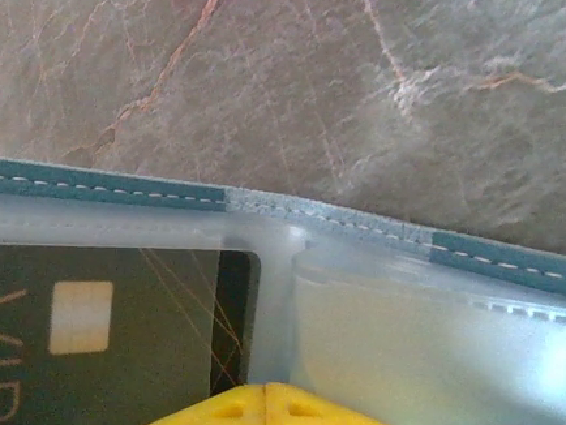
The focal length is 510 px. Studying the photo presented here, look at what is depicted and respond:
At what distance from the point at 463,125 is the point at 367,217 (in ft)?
0.069

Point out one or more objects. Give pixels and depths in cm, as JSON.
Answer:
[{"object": "small teal folding card holder", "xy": [42, 176], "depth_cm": 7.7}, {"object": "dark VIP card", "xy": [3, 366], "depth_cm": 6.7}]

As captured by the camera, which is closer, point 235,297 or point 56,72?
point 235,297

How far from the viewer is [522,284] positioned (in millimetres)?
68

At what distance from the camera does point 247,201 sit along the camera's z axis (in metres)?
0.098

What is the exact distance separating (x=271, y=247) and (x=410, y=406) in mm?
33

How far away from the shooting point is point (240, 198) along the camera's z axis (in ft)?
0.325

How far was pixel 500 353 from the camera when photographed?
0.067m

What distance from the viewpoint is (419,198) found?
82 mm

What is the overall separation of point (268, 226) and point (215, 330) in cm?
2.0

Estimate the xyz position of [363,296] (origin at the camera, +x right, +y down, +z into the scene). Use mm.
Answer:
(12, 13, 79)

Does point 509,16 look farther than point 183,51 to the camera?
No

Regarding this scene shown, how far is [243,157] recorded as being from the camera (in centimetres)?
10.6

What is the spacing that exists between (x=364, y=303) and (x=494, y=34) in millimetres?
44

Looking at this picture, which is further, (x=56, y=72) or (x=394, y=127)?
(x=56, y=72)

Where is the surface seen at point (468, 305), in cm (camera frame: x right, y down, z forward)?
(2.5, 1.3, 7.0)

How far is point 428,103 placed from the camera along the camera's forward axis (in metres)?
0.081

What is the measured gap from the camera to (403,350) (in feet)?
0.248
